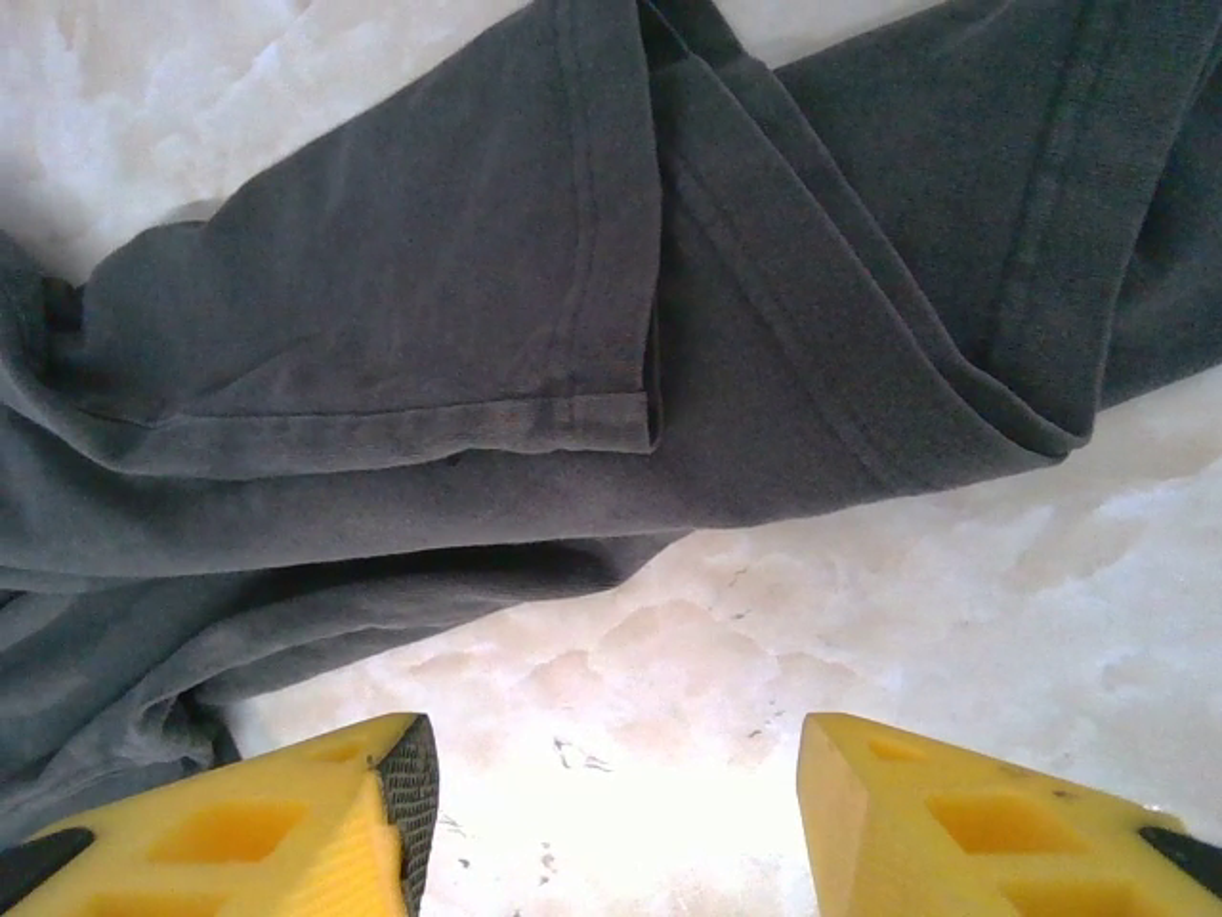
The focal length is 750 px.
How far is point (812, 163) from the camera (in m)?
0.170
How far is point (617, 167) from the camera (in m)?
0.170
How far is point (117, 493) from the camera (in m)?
0.227
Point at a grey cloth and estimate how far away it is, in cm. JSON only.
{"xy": [625, 287], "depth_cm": 17.3}
